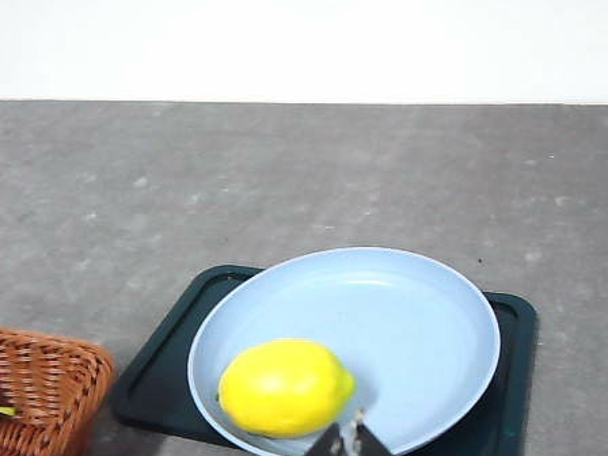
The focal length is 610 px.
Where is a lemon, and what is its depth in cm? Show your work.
Position in the image: (284, 388)
Opposite edges: (219, 388), (354, 388)
Size in pixels = 354 - 219 = 135 px
Physical size ≈ 7.8 cm
Depth = focal length × physical size / size in pixels = 610 × 7.8 / 135 = 35.2 cm
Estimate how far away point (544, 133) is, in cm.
63.1
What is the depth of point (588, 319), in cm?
42.5
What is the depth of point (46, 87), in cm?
87.3
